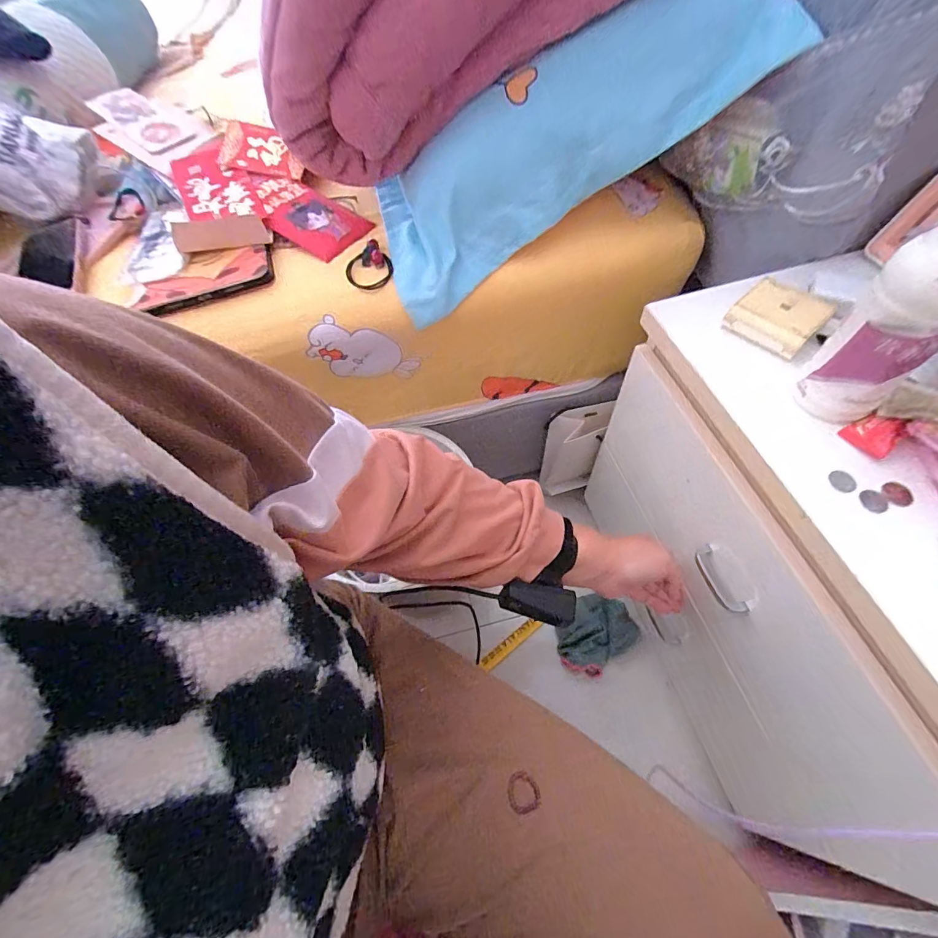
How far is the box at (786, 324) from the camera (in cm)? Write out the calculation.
Edge pixels: (722, 324), (836, 309)
Physical size ~ 10.9 cm
Apparent size = sqrt((836 - 722)**2 + (324 - 309)**2) = 115 px
Focal length ~ 430 px
Distance = focal length * physical size / apparent size = 430 * 10.9 / 115 = 40.8 cm
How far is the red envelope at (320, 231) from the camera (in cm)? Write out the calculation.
Edge pixels: (265, 221), (374, 226)
Physical size ~ 13.5 cm
Apparent size = sqrt((374 - 265)**2 + (226 - 221)**2) = 109 px
Distance = focal length * physical size / apparent size = 430 * 13.5 / 109 = 53.3 cm
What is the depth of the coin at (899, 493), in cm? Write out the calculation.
Edge pixels: (881, 487), (913, 501)
Physical size ~ 2.6 cm
Apparent size = sqrt((913 - 881)**2 + (501 - 487)**2) = 35 px
Distance = focal length * physical size / apparent size = 430 * 2.6 / 35 = 31.9 cm
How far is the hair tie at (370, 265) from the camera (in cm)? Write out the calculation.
Edge pixels: (353, 287), (387, 253)
Physical size ~ 5.5 cm
Apparent size = sqrt((387 - 353)**2 + (287 - 253)**2) = 48 px
Distance = focal length * physical size / apparent size = 430 * 5.5 / 48 = 49.3 cm
